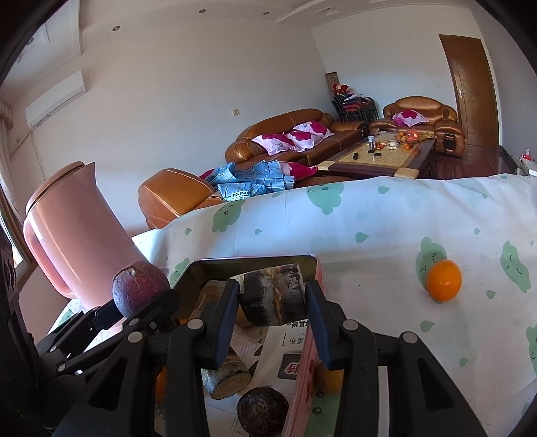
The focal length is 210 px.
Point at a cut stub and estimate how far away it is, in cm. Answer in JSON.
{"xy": [271, 296], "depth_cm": 10.4}
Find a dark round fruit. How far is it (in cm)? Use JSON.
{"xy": [261, 408], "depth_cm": 9.4}
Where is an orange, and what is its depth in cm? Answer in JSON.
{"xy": [444, 278], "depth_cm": 12.4}
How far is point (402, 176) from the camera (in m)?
1.005
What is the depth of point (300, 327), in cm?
16.6
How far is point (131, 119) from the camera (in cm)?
163.7
